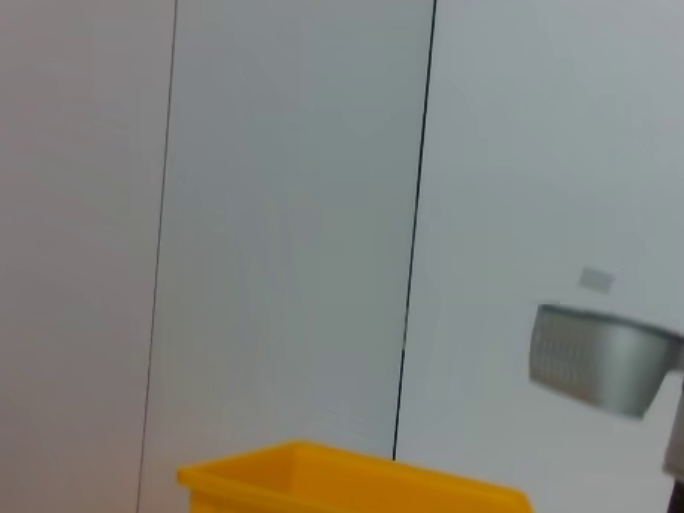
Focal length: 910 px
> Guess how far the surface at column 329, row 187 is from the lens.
~83.6 centimetres
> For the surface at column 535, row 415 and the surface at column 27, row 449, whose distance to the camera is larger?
The surface at column 535, row 415
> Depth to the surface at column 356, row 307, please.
~89.7 centimetres
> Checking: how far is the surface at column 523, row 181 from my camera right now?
~93.3 centimetres
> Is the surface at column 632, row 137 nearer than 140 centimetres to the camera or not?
Yes
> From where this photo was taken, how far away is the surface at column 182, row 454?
~68.6 centimetres
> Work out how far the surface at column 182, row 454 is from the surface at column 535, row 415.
~39.1 centimetres
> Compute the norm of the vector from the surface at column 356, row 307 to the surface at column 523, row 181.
~21.5 centimetres
